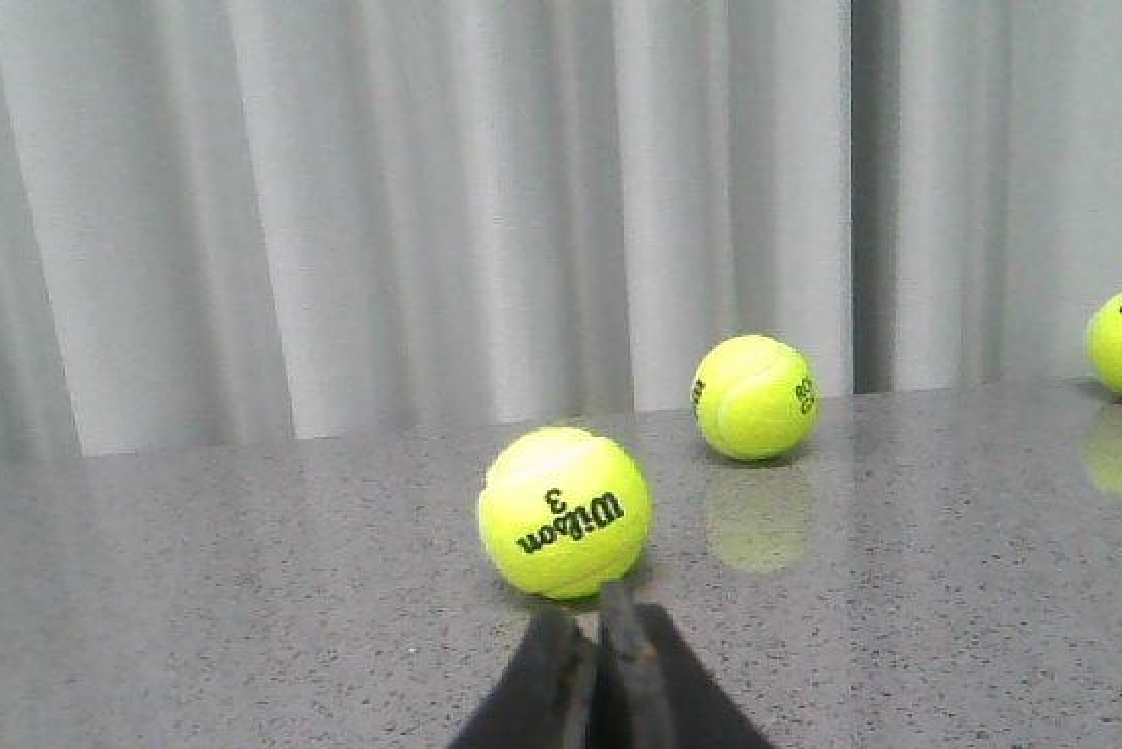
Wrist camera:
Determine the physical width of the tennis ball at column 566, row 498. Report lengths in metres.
~0.065 m
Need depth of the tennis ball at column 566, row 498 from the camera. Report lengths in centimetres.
~37.1 cm
